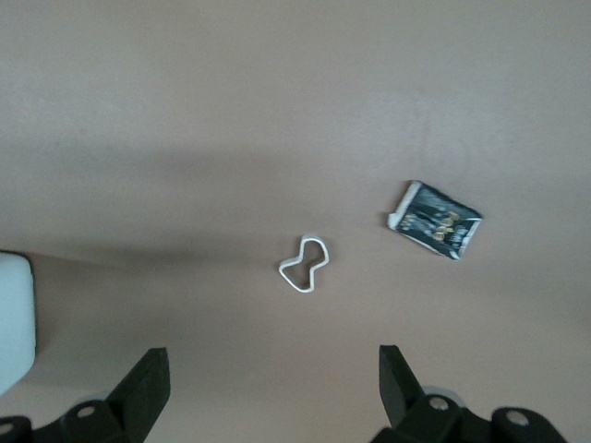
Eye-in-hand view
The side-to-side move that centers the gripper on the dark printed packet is 14 cm to the right.
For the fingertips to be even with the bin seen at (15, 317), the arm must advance 20 cm.
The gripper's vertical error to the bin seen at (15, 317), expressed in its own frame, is 6 cm down.
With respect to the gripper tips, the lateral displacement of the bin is 28 cm to the left.
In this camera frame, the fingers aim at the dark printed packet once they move up.
